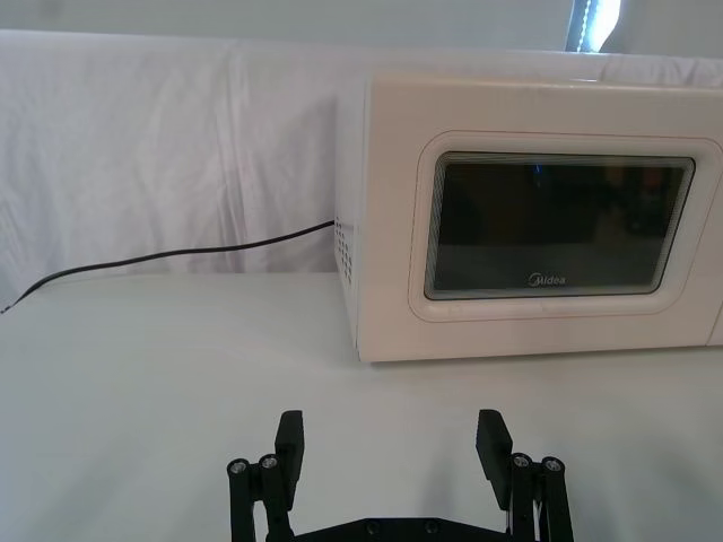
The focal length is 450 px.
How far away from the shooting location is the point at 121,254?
0.657 metres

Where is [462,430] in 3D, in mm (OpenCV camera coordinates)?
(75, 124, 346)

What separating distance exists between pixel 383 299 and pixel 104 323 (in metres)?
0.324

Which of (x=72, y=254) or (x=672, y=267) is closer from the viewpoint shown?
(x=672, y=267)

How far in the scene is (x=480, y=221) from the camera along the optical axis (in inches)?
14.40

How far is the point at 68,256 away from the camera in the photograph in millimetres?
652

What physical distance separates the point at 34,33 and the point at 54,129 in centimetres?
11.6

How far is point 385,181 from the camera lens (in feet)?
1.095

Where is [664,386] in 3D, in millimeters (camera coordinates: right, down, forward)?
(270, 105, 400)

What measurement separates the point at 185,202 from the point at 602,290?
54.3cm

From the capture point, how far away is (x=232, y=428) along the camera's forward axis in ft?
1.136

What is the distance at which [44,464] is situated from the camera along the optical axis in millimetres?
309

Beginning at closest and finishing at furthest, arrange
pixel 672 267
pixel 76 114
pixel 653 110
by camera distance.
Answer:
1. pixel 653 110
2. pixel 672 267
3. pixel 76 114

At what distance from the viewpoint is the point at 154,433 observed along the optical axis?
1.114 ft

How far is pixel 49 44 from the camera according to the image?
0.562 m

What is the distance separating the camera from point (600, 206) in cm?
37.6

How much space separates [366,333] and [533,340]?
157 millimetres

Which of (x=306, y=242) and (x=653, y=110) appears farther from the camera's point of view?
(x=306, y=242)

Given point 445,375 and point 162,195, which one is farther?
point 162,195

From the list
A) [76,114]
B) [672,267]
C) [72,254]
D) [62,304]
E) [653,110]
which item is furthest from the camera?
[72,254]

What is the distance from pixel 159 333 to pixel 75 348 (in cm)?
7.8

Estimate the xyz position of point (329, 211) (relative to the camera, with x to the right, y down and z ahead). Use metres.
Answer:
(-0.054, -0.088, 0.673)

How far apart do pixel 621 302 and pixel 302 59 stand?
1.600 feet
